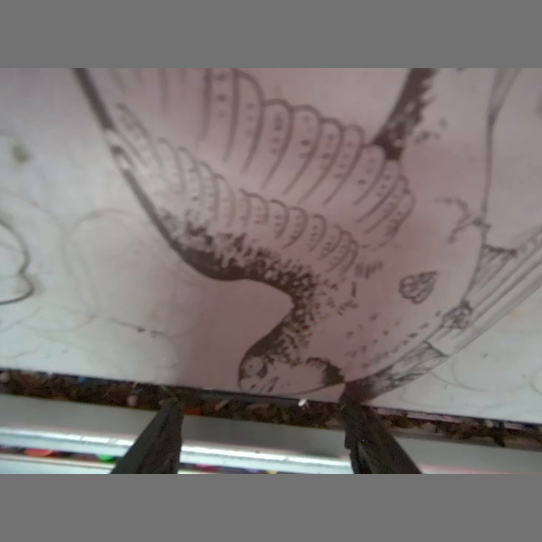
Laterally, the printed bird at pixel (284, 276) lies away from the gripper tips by 0.5cm right.
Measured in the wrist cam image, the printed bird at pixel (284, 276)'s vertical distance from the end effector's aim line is 5.4cm up.
